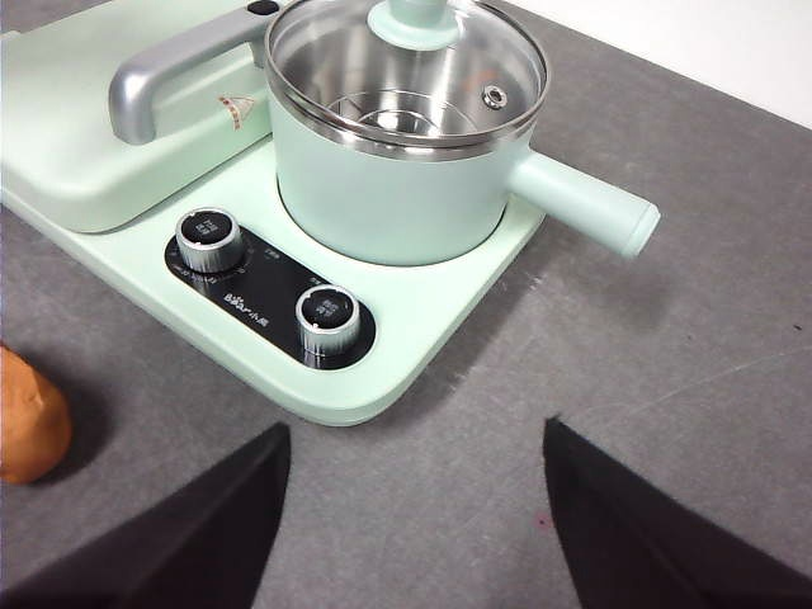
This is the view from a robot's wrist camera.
Prompt: How far is the pot handle at x=604, y=212 from the end of the gripper fingers?
Response: 0.218 meters

Prompt: What is the Euclidean distance from the gripper fingertips to the orange-brown potato at x=34, y=421?
Response: 0.242 meters

Prompt: Along the approach vector, what's the offset from the TCP to the small knob at x=209, y=240?
Response: 0.198 meters

Prompt: teleop check: sideways distance from claw to the small knob at x=209, y=240?
Response: left 0.112 meters

